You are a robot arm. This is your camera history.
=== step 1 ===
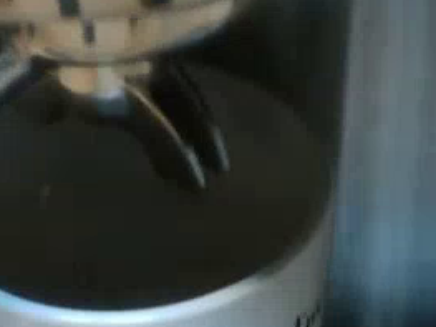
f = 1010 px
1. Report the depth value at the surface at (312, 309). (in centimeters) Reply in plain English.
I'd estimate 20 centimeters.
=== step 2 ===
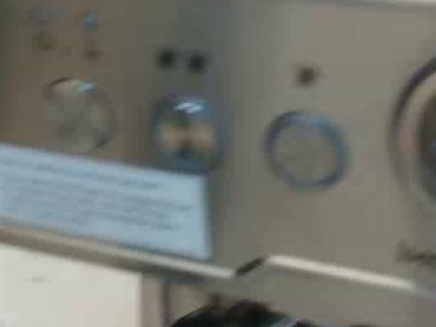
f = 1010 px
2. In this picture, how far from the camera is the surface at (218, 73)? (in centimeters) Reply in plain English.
Roughly 24 centimeters.
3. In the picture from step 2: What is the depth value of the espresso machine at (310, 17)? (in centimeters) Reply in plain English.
I'd say 22 centimeters.
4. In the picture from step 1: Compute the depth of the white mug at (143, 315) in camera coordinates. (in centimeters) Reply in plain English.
Somewhere near 17 centimeters.
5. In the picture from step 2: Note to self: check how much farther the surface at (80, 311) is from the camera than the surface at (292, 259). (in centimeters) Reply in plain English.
About 37 centimeters.
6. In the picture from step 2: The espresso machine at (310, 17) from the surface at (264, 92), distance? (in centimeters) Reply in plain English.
Around 2 centimeters, point to point.
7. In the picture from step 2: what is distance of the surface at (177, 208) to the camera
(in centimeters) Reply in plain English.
It's roughly 26 centimeters from the lens.
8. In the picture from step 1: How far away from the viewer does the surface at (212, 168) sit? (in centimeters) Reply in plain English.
The surface at (212, 168) sits about 19 centimeters away.
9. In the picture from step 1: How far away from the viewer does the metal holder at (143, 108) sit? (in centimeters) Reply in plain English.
Looks like 18 centimeters.
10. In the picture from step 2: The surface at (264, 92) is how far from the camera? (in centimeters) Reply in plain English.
Close to 24 centimeters.
